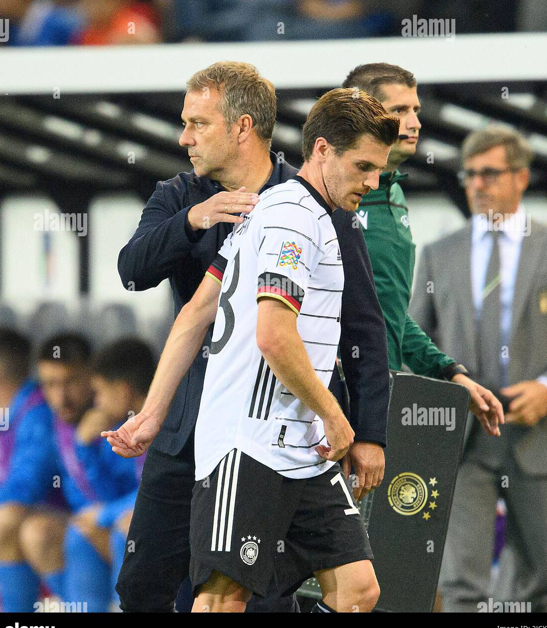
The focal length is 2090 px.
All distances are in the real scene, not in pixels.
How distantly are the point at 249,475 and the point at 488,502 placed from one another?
3.60 metres

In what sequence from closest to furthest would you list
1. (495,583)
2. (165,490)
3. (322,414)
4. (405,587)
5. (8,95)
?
(322,414)
(165,490)
(405,587)
(495,583)
(8,95)

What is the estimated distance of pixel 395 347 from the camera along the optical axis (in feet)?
19.0

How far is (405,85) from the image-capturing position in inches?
228

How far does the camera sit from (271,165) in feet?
16.4

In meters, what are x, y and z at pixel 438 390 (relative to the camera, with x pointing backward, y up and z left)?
(-5.83, -0.21, -0.46)

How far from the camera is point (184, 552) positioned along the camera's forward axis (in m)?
4.97

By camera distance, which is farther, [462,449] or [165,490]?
[462,449]

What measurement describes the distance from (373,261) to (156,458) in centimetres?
97

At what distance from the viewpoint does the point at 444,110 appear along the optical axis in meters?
8.71

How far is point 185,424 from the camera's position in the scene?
4833 mm

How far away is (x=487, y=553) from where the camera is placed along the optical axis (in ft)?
24.6

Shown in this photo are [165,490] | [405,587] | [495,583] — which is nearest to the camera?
[165,490]

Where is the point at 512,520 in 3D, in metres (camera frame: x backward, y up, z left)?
(-7.54, -0.74, -0.86)

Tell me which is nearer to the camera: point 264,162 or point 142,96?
point 264,162

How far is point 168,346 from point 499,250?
3.22 m

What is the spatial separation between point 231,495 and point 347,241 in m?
0.80

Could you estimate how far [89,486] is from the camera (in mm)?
8129

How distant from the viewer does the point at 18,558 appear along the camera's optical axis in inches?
327

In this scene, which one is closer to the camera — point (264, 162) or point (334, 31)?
point (264, 162)

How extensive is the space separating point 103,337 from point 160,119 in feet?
3.14

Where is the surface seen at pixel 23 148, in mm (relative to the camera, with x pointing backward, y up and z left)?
(-9105, 721, 1088)

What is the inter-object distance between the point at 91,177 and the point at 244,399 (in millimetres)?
4940
